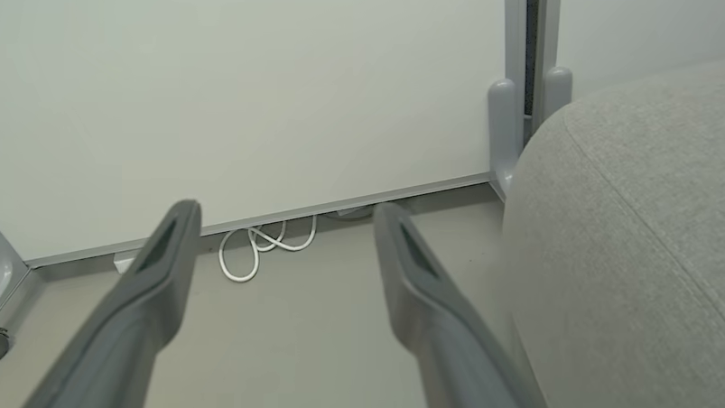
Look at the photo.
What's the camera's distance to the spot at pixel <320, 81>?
26.0 in.
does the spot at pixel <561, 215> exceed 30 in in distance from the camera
No.
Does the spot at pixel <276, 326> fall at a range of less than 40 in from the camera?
Yes.
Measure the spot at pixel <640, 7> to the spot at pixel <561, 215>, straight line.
18.5 in.
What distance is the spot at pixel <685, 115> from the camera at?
13.4 in.
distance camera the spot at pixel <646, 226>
11.4 in.
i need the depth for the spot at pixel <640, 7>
25.7 in.
